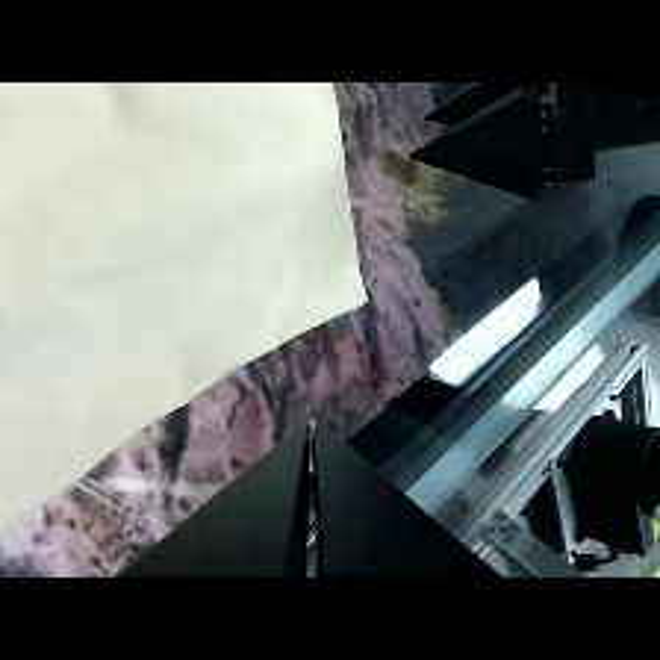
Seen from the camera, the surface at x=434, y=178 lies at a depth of 24 inches.
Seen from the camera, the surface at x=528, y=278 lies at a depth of 29 inches.
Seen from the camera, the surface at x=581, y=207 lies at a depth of 31 inches.
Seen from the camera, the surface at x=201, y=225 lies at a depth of 18 inches.
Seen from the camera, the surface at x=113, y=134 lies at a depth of 17 inches.
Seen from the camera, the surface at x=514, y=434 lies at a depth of 29 inches.
